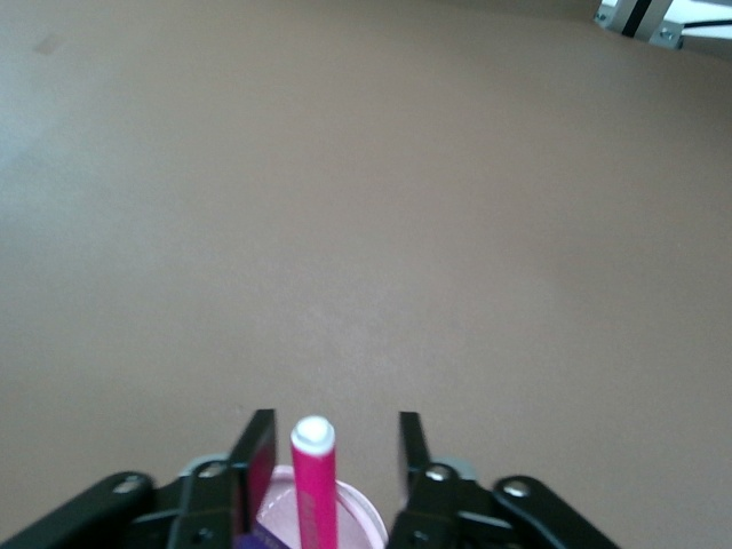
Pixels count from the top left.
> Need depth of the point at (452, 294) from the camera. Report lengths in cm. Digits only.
30.9
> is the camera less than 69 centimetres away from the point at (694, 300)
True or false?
True.
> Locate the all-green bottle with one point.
Can't see any all-green bottle.
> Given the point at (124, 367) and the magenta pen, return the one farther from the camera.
point at (124, 367)
